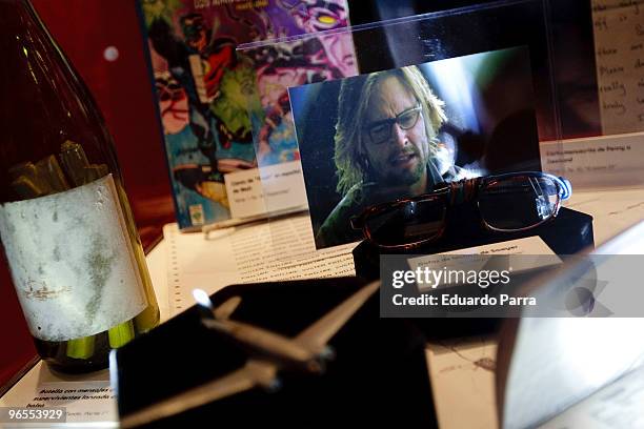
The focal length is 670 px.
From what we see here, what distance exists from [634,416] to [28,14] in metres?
0.51

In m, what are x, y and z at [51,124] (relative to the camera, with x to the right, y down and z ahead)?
(-0.21, -0.07, 0.53)

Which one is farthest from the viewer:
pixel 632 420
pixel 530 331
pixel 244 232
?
pixel 244 232

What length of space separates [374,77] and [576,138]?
9.5 inches

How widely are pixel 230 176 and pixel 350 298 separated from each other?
0.45 meters

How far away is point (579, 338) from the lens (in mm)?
341

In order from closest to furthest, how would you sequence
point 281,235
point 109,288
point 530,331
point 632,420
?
point 530,331 < point 632,420 < point 109,288 < point 281,235

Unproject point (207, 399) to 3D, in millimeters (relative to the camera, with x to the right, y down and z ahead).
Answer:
(-49, 79, 286)

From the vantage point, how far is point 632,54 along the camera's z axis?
24.8 inches

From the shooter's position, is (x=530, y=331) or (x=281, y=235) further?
(x=281, y=235)

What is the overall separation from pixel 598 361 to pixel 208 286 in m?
0.36

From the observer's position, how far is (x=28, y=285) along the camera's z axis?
0.48m

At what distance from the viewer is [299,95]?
55 cm

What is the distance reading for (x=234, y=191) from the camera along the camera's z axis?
29.8 inches

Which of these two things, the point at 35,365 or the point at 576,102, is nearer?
the point at 35,365

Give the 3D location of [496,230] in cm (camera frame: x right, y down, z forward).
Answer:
(12, 1, 47)

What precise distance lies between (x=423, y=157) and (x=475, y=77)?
0.08 m

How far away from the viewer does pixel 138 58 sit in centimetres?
79

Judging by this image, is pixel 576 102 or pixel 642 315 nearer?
pixel 642 315

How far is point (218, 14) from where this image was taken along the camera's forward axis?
714 mm

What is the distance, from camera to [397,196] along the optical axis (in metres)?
0.54

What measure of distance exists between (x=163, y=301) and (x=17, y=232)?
167mm

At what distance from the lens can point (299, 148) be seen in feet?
1.79
